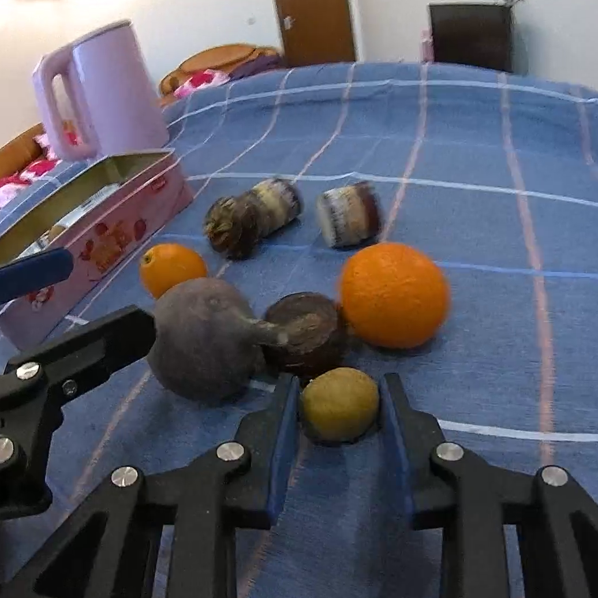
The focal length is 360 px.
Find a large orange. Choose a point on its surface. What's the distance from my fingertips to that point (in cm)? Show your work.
Where the fingertips would meet: at (338, 389), depth ≈ 12.9 cm
Large orange: at (393, 291), depth ≈ 13.1 cm
Forward = object depth - fingertip depth = 13.1 - 12.9 = 0.2 cm
Right of the fingertips ≈ 2.1 cm
Down from the fingertips ≈ -3.6 cm
Distance = √(forward² + right² + down²) = √(0.2² + 2.1² + (-3.6)²) = 4.2 cm
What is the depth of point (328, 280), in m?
0.19
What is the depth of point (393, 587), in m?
0.08
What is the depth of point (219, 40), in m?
3.16
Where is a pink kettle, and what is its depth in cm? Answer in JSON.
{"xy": [101, 67], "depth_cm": 31.8}
